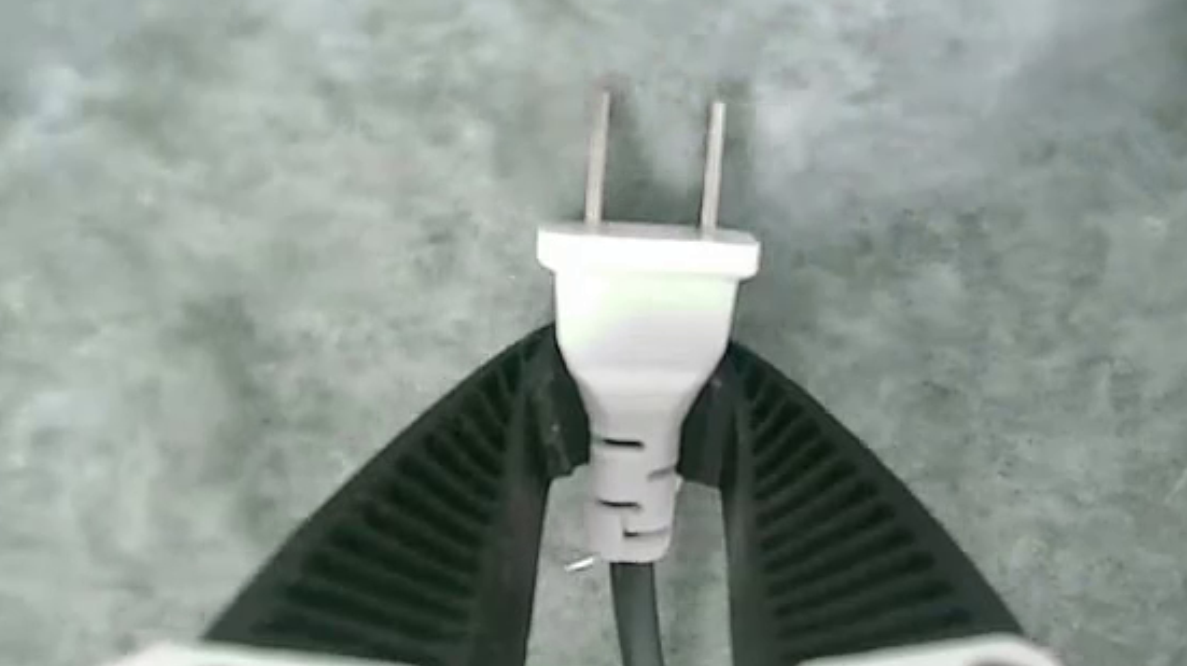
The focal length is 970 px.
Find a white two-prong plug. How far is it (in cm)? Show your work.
Position in the image: (645, 294)
Endpoints: (554, 297), (725, 352)
Apparent span = sqrt((725 - 554)^2 + (352 - 297)^2) = 180 px
Actual span: about 2.0 cm
Distance from the camera = focal length * actual span / apparent span = 970 * 2.0 / 180 = 10.8 cm
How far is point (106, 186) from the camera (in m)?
0.109
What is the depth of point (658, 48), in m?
0.109
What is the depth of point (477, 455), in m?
0.101
